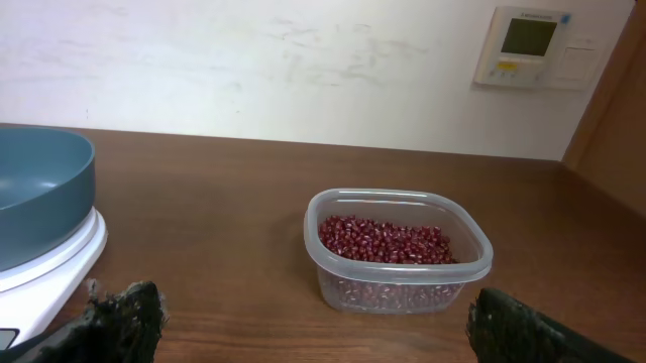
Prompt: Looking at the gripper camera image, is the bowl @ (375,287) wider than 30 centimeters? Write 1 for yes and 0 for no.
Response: 0

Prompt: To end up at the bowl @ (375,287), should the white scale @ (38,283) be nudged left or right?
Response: Right.

